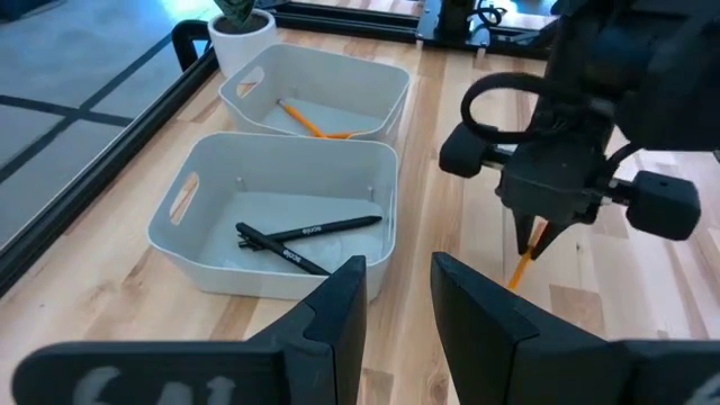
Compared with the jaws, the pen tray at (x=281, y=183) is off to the left.
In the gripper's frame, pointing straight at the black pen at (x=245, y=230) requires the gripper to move down.
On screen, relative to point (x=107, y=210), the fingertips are lower.
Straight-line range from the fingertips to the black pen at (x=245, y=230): 28 cm.
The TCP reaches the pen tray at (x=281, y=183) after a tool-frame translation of 10 cm left, 6 cm down and 29 cm forward.
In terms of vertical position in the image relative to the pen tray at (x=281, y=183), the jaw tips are further down.
